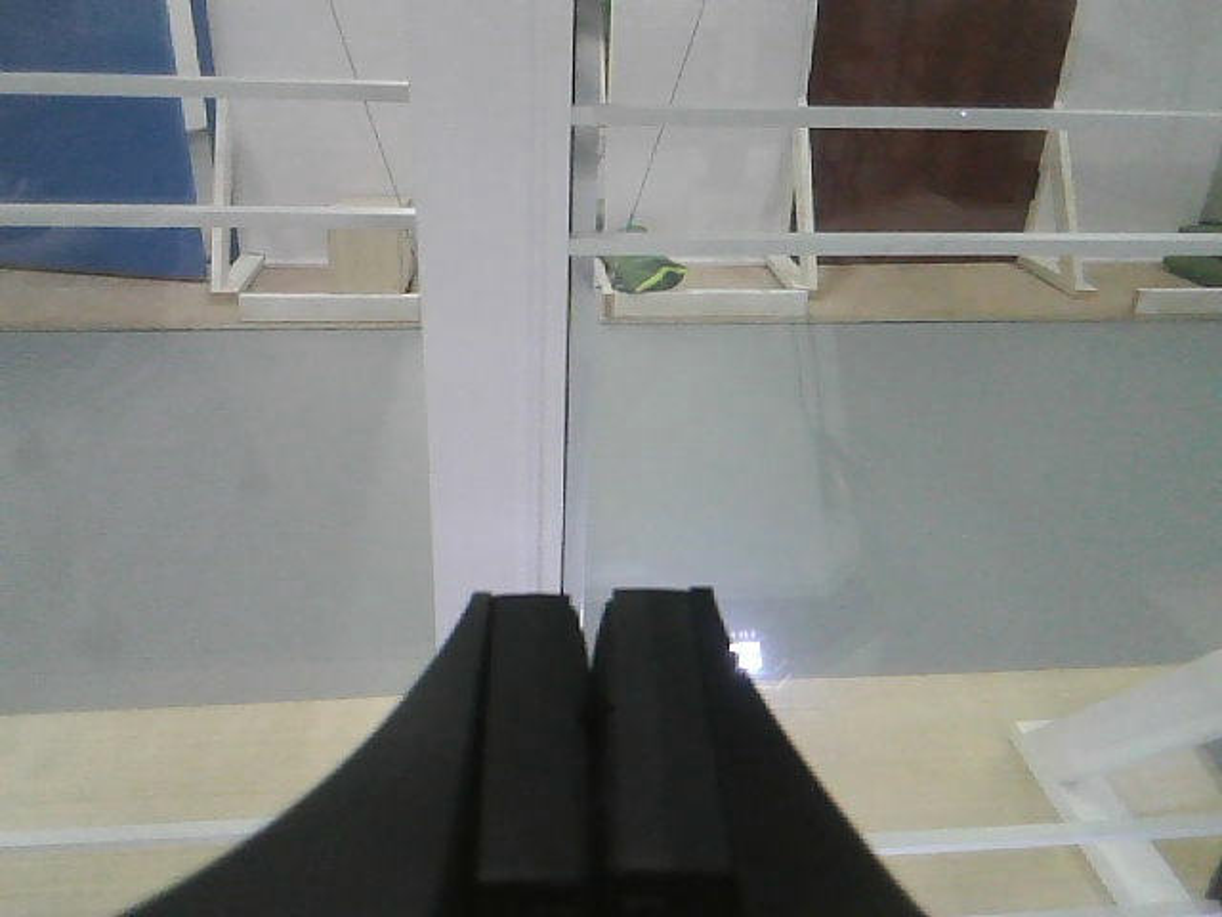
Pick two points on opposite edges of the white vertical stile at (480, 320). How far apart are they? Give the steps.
True span ≈ 7.7 cm
Opposite edges: (422, 320), (566, 320)
Span in pixels = 566 - 422 = 144 px
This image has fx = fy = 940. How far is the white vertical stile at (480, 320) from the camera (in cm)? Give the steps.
Depth = focal length × true span / span in pixels = 940 × 7.7 / 144 = 50.3 cm
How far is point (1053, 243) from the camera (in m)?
0.522
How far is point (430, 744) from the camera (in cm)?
8.4
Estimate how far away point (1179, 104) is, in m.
0.508
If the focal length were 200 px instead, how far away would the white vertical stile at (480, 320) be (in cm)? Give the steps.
Depth = focal length × true span / span in pixels = 200 × 7.7 / 144 = 10.7 cm
